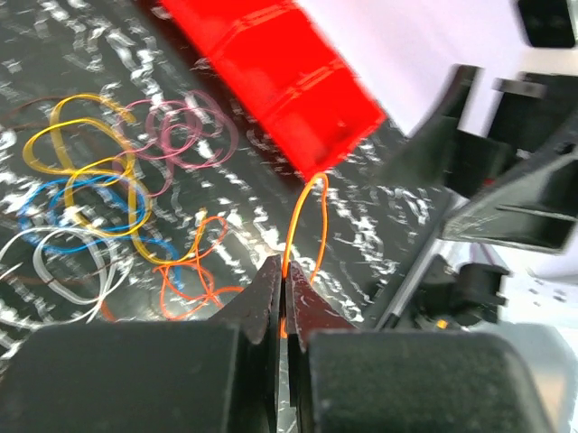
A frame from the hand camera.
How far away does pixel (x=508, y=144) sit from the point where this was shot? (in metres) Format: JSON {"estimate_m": 0.258}
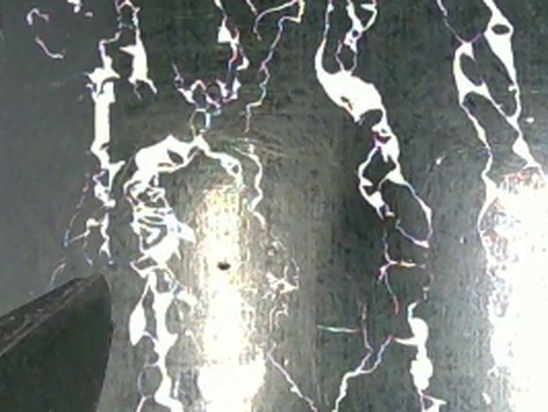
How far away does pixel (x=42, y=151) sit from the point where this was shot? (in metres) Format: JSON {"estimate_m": 0.336}
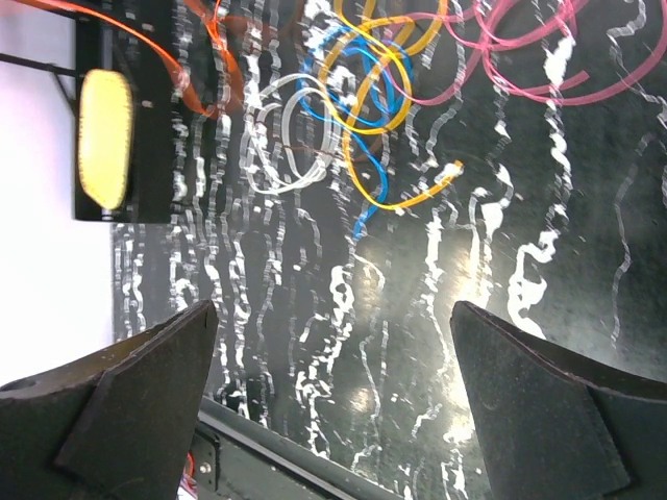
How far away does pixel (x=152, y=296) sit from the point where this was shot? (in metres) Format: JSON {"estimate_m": 0.643}
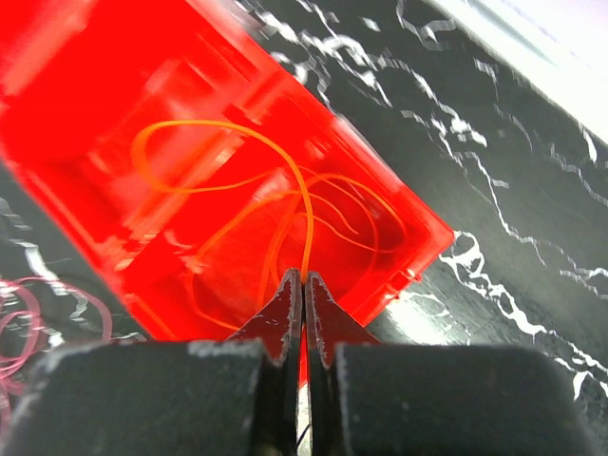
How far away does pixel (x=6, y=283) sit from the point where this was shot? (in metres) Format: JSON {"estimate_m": 0.303}
